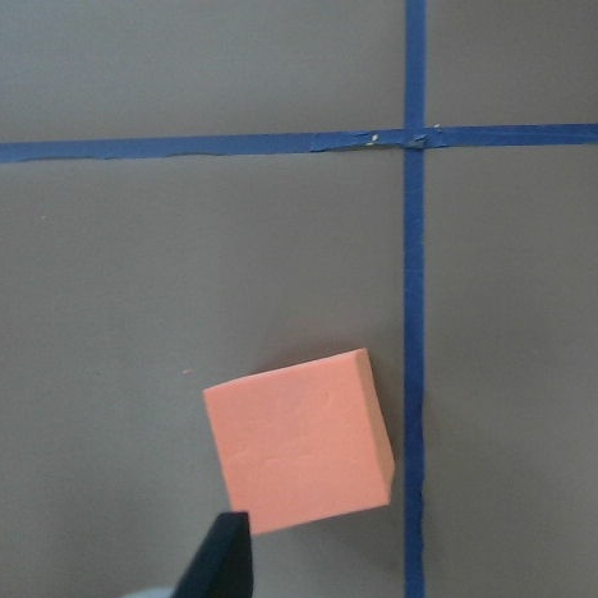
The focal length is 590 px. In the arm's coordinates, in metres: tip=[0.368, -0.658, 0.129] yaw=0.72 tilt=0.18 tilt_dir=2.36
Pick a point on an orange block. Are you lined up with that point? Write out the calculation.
Orange block: pixel (299, 431)
Where the gripper would land: (415, 446)
Error right in the picture ≈ -0.046 m
Error up in the picture ≈ 0.017 m
Picture right, in the arm's axes = (cos(yaw), sin(yaw)) = (cos(0.72), sin(0.72)) = (0.752, 0.659)
Picture up, in the arm's axes = (-sin(yaw), cos(yaw)) = (-0.659, 0.752)
Move = error right × picture right + error up × picture up = -0.046 × (0.752, 0.659) + 0.017 × (-0.659, 0.752) = (-0.046, -0.018) m
New position = tip + move = (0.368, -0.658) + (-0.046, -0.018) = (0.322, -0.676) m
Distance to move = √((-0.046)² + (-0.018)²) = 0.049 m
Lined up (within 0.02 m)? 0.049 ≥ 0.02, so no
